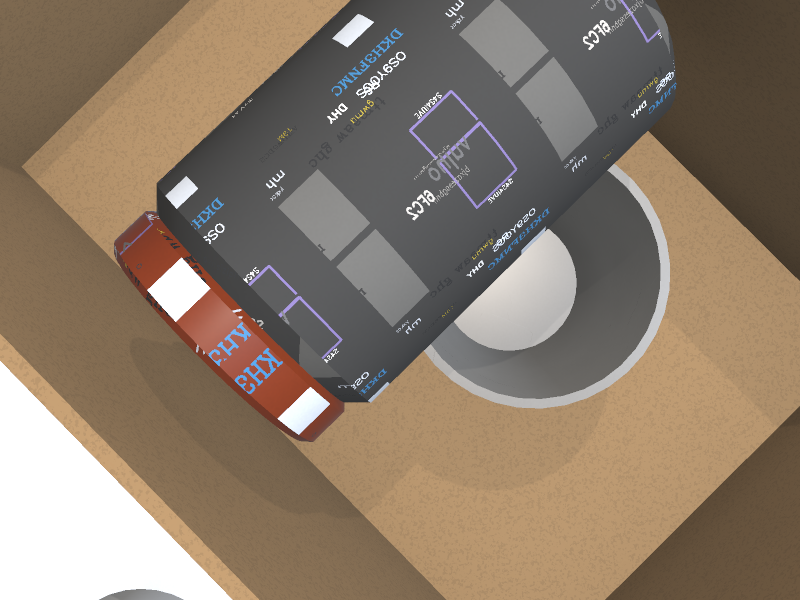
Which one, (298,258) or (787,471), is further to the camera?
(787,471)

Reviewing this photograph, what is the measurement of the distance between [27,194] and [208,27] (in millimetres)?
100

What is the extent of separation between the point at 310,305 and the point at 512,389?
4.38 inches

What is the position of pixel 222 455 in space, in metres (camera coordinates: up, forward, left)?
(-0.047, 0.285, 0.054)

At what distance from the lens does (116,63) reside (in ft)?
1.248

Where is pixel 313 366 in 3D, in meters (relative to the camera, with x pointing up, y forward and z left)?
(-0.016, 0.225, 0.021)

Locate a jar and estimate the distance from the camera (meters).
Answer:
(388, 187), 0.217 meters

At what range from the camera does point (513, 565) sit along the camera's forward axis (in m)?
0.380

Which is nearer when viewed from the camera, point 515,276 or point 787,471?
point 787,471

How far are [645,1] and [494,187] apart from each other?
0.058 metres

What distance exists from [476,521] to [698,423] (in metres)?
0.098

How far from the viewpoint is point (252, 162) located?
0.727ft

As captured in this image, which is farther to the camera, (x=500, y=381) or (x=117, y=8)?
(x=117, y=8)

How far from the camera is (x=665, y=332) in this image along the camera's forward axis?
38.1cm

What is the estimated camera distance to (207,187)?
223 millimetres

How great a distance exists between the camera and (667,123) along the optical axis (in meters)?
0.360

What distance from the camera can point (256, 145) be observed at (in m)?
0.224

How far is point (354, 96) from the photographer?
0.221 meters
